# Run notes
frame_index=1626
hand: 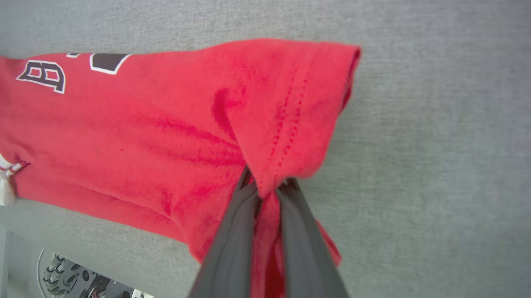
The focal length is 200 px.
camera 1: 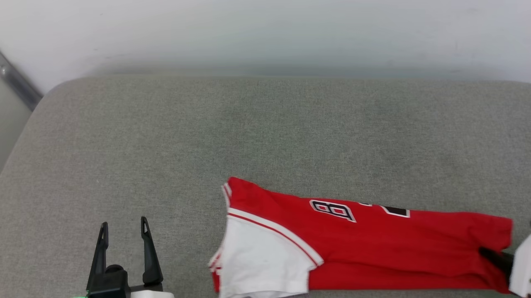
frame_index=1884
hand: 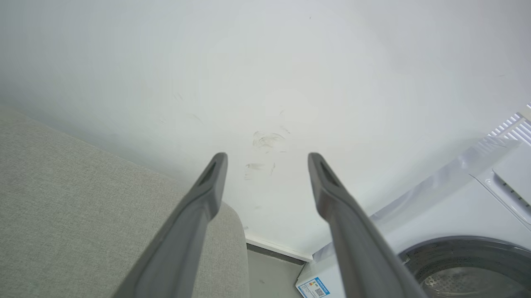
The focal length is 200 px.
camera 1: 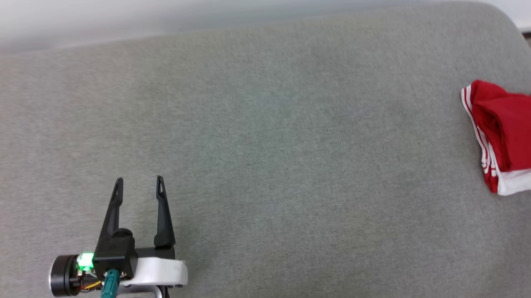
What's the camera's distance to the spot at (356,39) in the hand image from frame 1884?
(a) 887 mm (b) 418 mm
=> b
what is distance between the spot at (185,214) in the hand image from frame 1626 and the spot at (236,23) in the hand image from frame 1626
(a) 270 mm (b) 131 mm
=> b
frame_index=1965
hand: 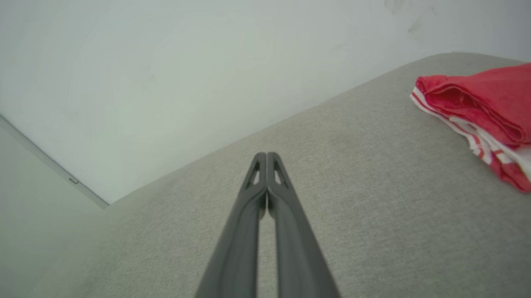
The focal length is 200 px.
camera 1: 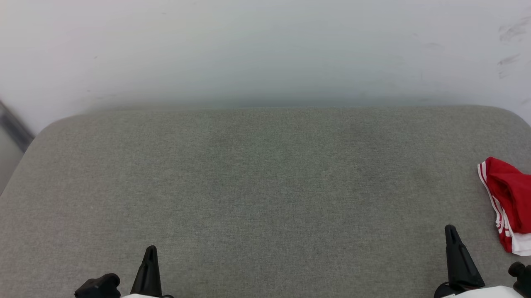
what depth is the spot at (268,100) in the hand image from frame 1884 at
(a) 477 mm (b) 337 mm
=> a
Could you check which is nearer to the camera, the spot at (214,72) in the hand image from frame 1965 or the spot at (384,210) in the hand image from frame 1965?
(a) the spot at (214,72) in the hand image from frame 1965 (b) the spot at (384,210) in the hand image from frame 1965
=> b
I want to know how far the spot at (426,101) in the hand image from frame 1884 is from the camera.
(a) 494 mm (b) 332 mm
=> a
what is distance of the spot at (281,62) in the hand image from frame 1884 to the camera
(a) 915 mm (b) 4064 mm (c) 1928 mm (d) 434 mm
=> d
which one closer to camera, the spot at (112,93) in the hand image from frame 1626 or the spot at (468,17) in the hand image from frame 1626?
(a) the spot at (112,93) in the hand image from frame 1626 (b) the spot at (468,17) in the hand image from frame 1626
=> b
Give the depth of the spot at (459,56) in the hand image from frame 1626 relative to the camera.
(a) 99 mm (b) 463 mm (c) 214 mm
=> a
